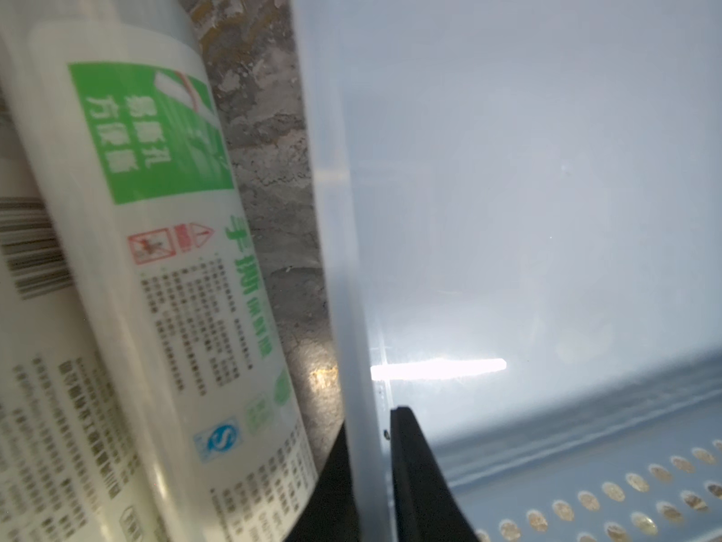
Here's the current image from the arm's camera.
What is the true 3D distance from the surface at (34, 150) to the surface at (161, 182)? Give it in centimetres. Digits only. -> 2.6
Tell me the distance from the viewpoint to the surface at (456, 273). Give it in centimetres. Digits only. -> 13.4
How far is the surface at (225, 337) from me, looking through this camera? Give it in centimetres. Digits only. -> 9.3
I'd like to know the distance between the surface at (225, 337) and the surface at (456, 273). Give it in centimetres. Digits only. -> 9.4
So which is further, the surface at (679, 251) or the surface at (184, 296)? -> surface at (679, 251)
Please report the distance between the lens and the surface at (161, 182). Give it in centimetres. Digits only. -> 8.2
